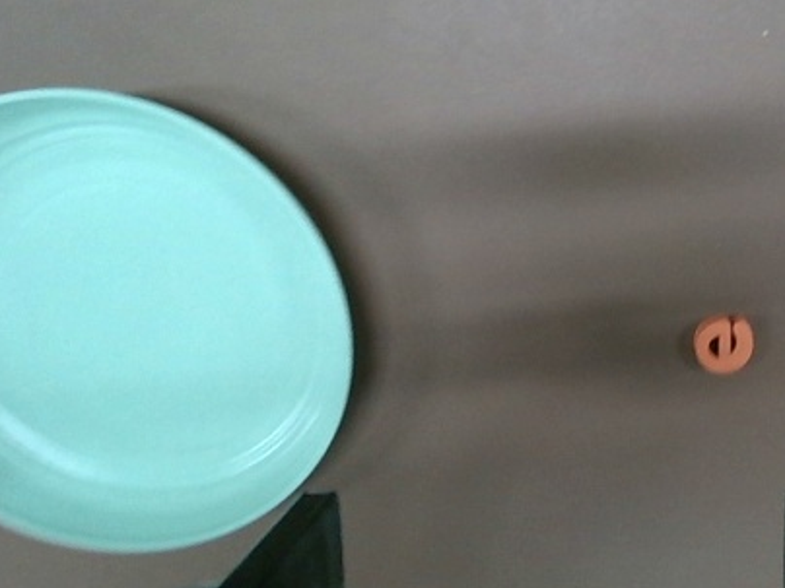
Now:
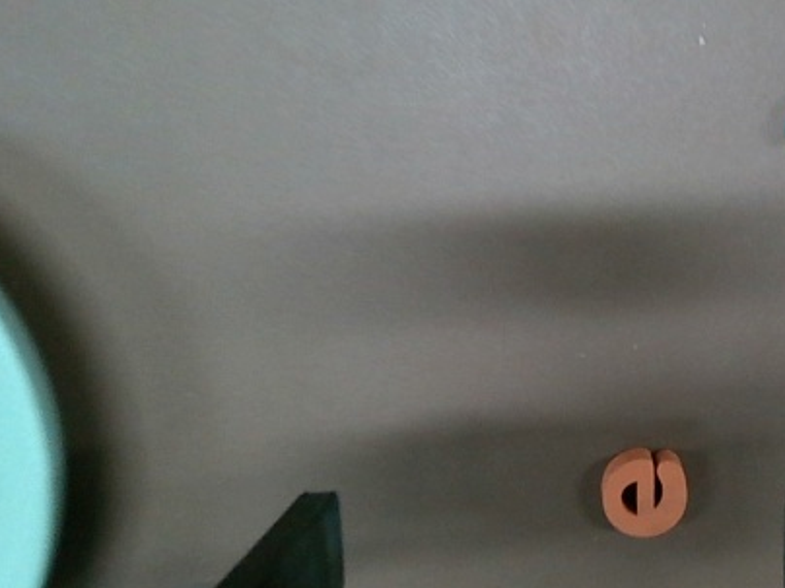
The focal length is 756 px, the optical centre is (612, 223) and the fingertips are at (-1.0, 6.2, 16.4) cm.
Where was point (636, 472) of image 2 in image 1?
[718, 330]
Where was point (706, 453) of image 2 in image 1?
[765, 316]
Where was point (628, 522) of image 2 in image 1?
[712, 363]
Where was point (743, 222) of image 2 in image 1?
out of view
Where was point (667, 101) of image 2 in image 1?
[737, 74]
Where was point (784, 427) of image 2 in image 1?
out of view
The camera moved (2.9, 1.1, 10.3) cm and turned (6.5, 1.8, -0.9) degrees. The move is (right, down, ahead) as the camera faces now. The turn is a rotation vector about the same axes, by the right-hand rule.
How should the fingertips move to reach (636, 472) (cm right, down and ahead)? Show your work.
In image 1: (718, 330)
Lens distortion: small
With the camera's turn undone = (718, 330) rotated by (-6.5, -1.8, 0.9) degrees = (694, 420)
Disparity in x = 694 - 636 = 58 px
Pixels from centre = 694 - 612 = 82 px
Depth = (focal length × move right - pixels from centre × move ahead) / disparity = (756 × 2.9 - 82 × 10.3) / 58 = (2192.4 - 844.6) / 58 = 1347.8 / 58 = 23.2 cm
Right of the camera = (x - centre x) × depth / focal length = (636 - 612) × 23.2 / 756 = 0.7 cm
Down from the camera = (y - centre y) × depth / focal length = (472 - 223) × 23.2 / 756 = 7.6 cm
Offset = (right, down, depth) - fingertips = (0.7, 7.6, 23.2) - (-1.0, 6.2, 16.4) = (1.7, 1.4, 6.8) cm
Between the fingers? no
